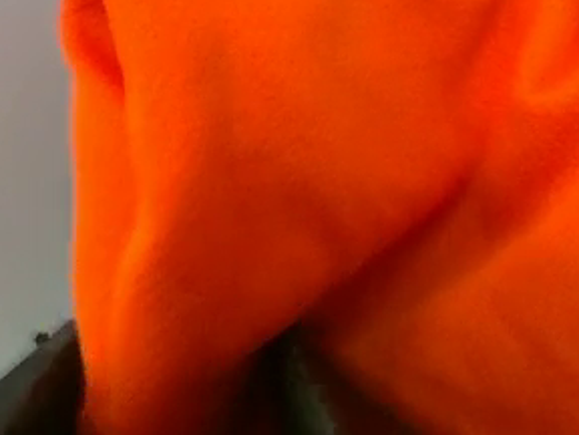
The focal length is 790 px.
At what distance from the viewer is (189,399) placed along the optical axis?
0.359ft

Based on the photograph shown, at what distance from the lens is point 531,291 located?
122mm

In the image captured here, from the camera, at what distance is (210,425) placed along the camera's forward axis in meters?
0.115

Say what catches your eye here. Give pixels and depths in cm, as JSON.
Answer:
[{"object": "orange t-shirt", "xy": [407, 121], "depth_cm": 12.4}]

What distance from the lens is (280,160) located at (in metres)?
0.114

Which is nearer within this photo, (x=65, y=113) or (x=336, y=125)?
(x=336, y=125)

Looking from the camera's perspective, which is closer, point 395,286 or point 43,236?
point 395,286

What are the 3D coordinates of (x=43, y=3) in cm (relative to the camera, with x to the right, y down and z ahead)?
(-7.2, -6.3, 22.5)

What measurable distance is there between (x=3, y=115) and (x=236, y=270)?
15.1 centimetres

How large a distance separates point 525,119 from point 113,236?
66 mm

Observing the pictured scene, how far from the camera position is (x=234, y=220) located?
110 millimetres

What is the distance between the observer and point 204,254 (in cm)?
10.8

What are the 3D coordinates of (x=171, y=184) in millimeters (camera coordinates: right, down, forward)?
(-16, -4, 106)

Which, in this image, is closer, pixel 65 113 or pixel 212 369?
pixel 212 369

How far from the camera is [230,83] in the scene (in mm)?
114

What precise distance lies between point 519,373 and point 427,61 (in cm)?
5.0

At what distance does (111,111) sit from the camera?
0.390ft

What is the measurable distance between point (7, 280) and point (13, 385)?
0.165m
